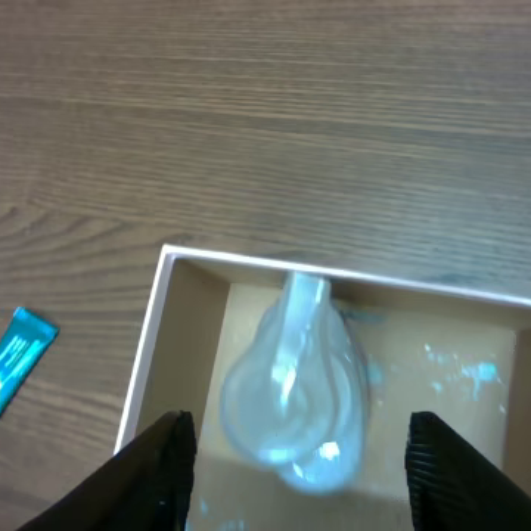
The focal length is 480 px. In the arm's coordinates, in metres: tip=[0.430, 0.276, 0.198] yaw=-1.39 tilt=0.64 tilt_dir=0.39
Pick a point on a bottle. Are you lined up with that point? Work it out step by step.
Bottle: at (294, 396)
Going straight down, the gripper lands at: (315, 414)
Gap right in the picture ≈ -0.006 m
Gap up in the picture ≈ 0.005 m
Picture right, in the arm's axes = (cos(yaw), sin(yaw)) = (cos(-1.39), sin(-1.39)) = (0.180, -0.984)
Picture up, in the arm's axes = (-sin(yaw), cos(yaw)) = (0.984, 0.180)
Move = gap right × picture right + gap up × picture up = -0.006 × (0.180, -0.984) + 0.005 × (0.984, 0.180) = (0.004, 0.007) m
Target = tip + move = (0.430, 0.276) + (0.004, 0.007) = (0.434, 0.283) m
Distance to move = √(0.004² + 0.007²) = 0.008 m
Lined up (within 0.02 m)? 0.008 < 0.02, so yes
